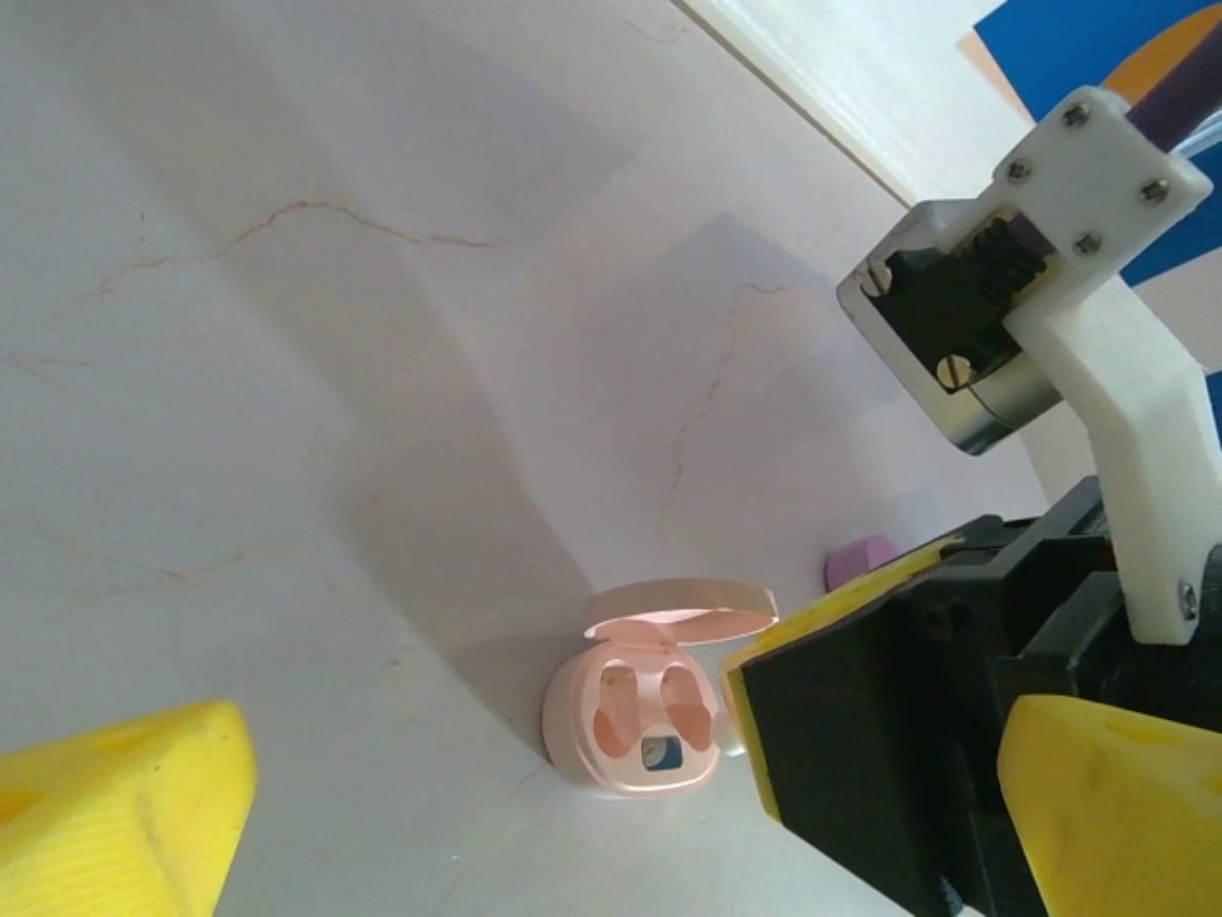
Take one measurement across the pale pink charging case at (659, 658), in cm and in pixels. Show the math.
Actual size ≈ 5.7 cm
Edges: (604, 793), (693, 579)
Size in the image = √((693 − 604)² + (793 − 579)²) = 232 px
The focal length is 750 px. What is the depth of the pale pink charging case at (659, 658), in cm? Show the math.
Distance = focal length × actual size / size in the image = 750 × 5.7 / 232 = 18.4 cm
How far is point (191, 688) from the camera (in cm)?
14.4
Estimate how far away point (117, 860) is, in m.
0.071
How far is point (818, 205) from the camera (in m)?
0.545
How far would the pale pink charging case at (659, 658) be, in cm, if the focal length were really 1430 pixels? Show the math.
Distance = focal length × actual size / size in the image = 1430 × 5.7 / 232 = 35.1 cm
